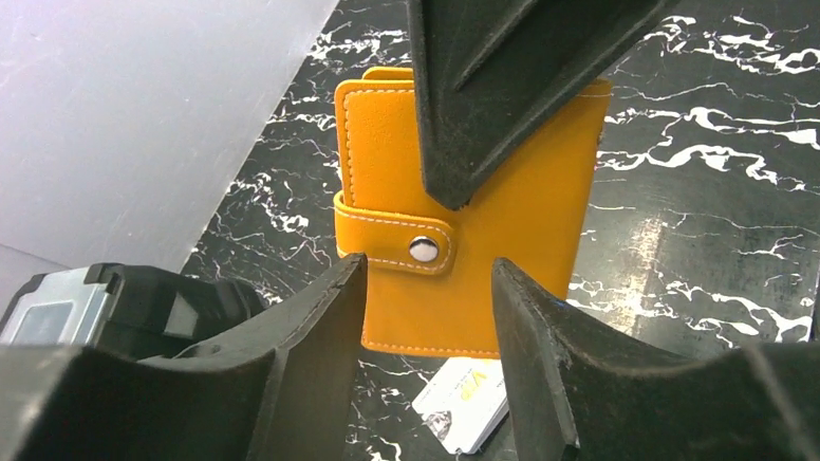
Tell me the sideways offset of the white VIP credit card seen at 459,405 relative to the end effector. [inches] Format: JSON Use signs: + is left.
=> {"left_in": -0.9}
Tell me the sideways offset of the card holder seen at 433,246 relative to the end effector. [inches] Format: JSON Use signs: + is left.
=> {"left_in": -0.1}
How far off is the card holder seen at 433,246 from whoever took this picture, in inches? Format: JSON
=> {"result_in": 5.8}
